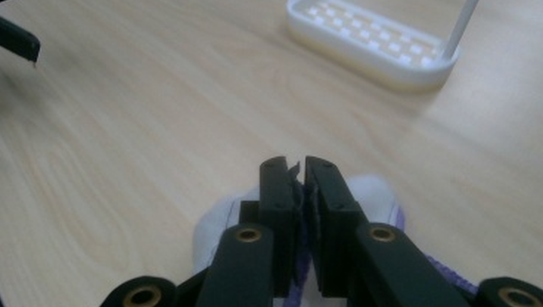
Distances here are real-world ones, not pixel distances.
Q: Report the point-to-point distance between the spot at pixel (x=189, y=204) and the spot at pixel (x=427, y=176). Reply in plain English.
A: Straight-line distance, the spot at pixel (x=189, y=204) to the spot at pixel (x=427, y=176): 16.3cm.
Q: From where this photo was taken, how far away is the spot at pixel (x=71, y=37)? Answer in a sentence.
A: The spot at pixel (x=71, y=37) is at a depth of 34.2cm.
Q: Next, the distance between the spot at pixel (x=55, y=34) and the spot at pixel (x=71, y=37). Answer in a sentence.
A: The vector from the spot at pixel (x=55, y=34) to the spot at pixel (x=71, y=37) has a length of 2.2cm.
